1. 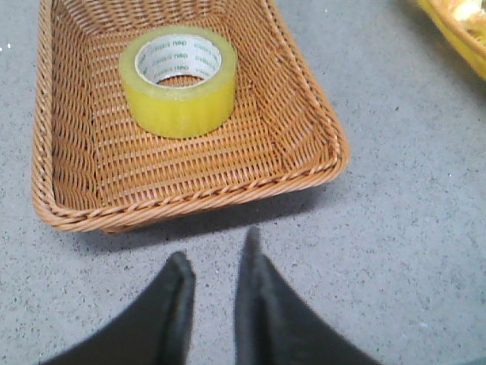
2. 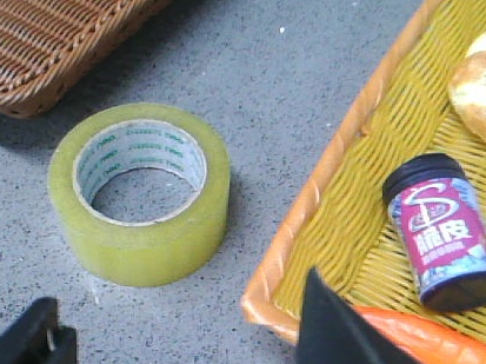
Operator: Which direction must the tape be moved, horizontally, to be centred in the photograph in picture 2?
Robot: Right
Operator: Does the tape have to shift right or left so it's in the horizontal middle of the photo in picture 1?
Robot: Right
